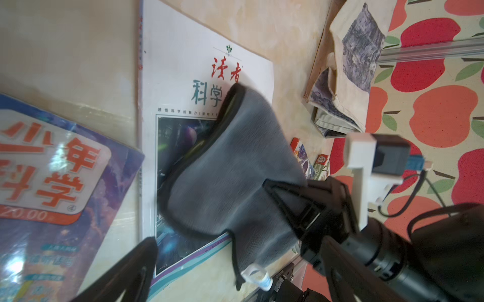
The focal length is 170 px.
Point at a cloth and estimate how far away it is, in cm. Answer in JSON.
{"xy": [214, 198], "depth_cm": 19.8}
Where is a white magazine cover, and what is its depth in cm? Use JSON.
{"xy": [192, 64], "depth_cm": 17.0}
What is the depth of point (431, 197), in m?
0.517
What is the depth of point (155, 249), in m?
0.093
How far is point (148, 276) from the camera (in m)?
0.085
